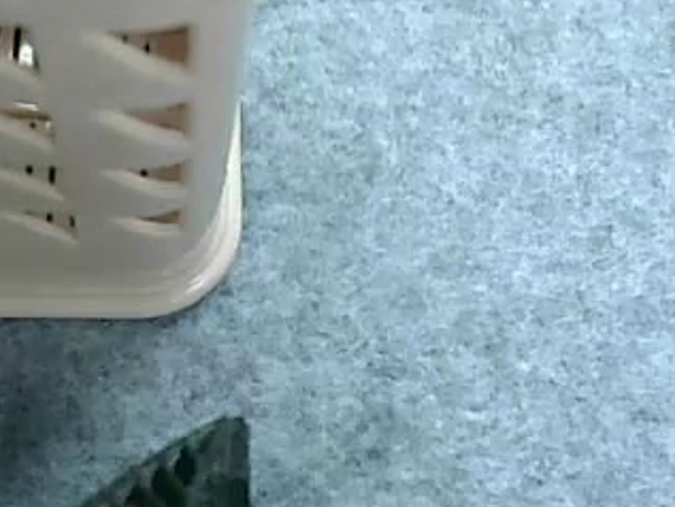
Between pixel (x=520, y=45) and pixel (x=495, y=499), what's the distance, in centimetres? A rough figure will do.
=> 10
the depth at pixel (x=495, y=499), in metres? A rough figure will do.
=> 0.17
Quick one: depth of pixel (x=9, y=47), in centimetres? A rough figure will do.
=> 10
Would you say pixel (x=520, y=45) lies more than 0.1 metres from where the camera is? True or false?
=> True.
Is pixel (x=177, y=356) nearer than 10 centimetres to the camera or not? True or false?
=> False.
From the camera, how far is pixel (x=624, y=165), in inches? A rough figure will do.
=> 8
